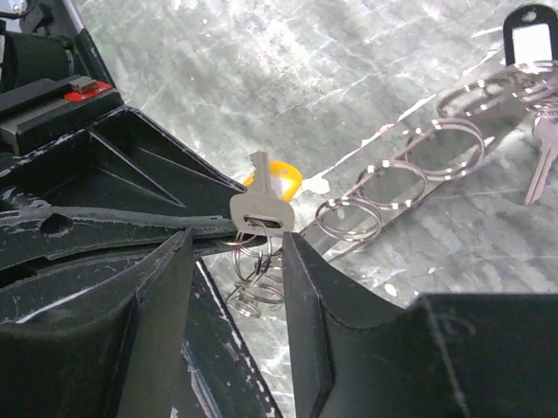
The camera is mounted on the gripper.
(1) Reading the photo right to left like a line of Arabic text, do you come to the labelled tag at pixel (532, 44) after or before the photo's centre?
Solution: before
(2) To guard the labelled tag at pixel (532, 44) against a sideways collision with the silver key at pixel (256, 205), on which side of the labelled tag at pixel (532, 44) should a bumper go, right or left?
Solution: left
